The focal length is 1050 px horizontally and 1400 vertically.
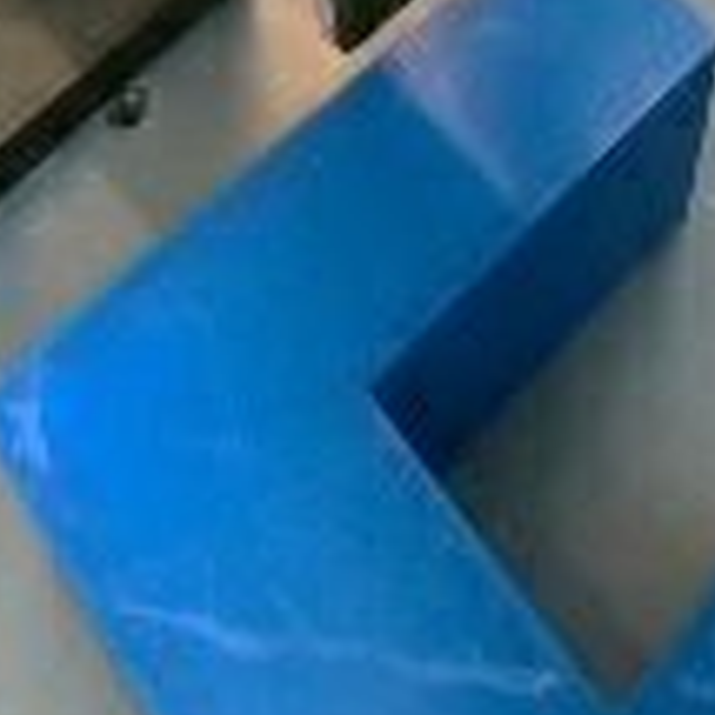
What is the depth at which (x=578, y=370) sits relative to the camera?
0.512 feet

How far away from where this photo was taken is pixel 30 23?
18.6cm

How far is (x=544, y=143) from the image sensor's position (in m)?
0.140

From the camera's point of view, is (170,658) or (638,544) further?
(638,544)

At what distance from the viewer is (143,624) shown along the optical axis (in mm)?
116

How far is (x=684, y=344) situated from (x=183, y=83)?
92 millimetres

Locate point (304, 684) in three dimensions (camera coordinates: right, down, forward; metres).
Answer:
(-0.005, 0.026, 0.112)

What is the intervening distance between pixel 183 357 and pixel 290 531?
0.89 inches

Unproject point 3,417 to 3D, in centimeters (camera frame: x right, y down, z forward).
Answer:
(-4.1, 0.5, 13.0)

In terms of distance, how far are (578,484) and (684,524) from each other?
0.052 feet

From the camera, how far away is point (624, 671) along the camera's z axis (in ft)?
0.447

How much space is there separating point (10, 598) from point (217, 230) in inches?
1.92

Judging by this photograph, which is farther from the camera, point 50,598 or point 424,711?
point 50,598

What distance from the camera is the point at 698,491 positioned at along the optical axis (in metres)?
0.146

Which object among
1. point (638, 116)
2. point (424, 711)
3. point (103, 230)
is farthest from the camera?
point (103, 230)

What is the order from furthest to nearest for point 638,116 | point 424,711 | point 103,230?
point 103,230 → point 638,116 → point 424,711

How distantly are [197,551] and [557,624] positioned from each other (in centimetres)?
5.0

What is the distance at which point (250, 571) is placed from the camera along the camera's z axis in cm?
11.8

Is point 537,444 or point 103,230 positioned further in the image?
point 103,230

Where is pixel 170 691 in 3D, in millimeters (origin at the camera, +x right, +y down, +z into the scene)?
(-19, 26, 112)

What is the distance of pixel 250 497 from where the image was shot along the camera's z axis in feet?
0.399

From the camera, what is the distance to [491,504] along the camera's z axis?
14.8 cm

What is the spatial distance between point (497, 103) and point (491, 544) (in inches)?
1.82
